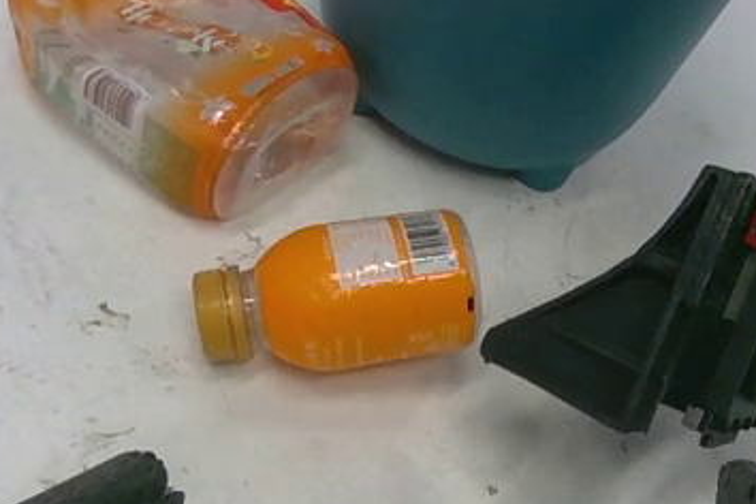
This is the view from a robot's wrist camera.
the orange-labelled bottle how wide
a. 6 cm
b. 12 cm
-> a
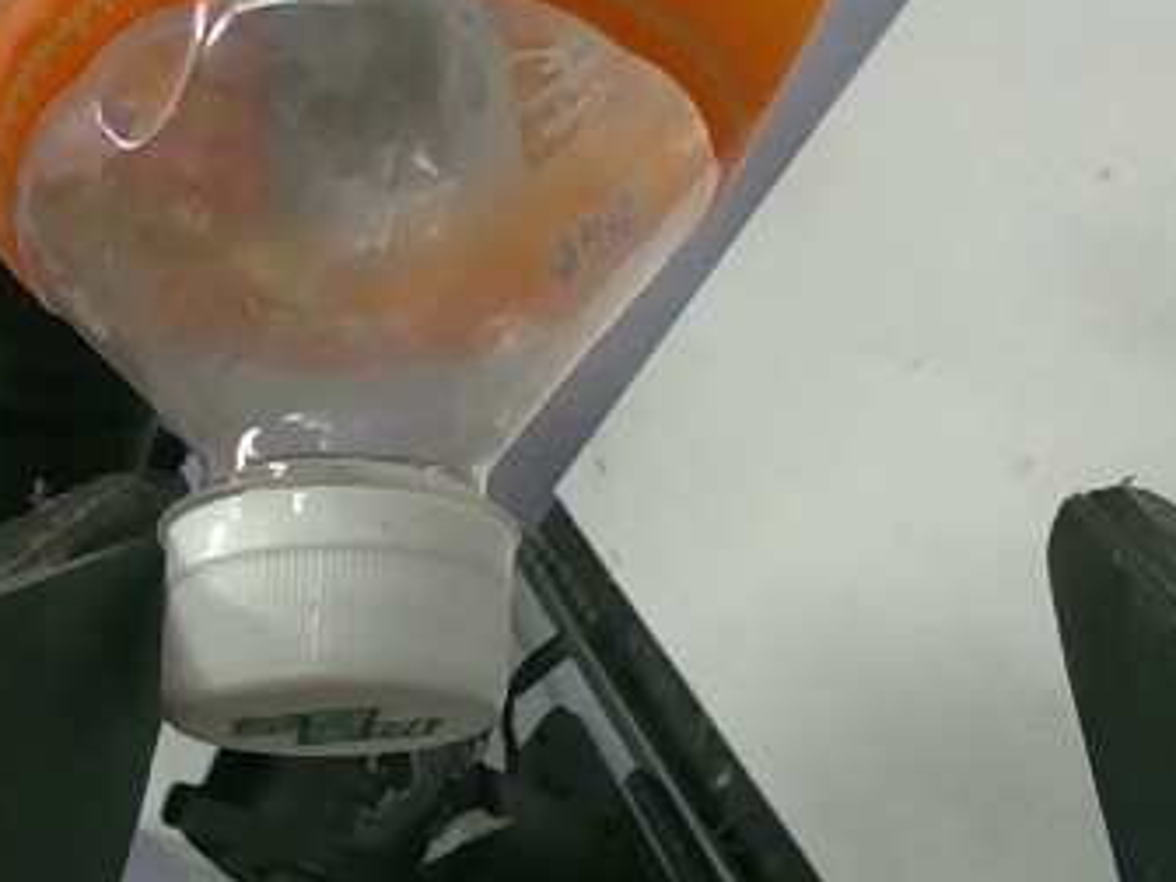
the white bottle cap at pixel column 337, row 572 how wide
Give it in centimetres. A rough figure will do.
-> 3 cm
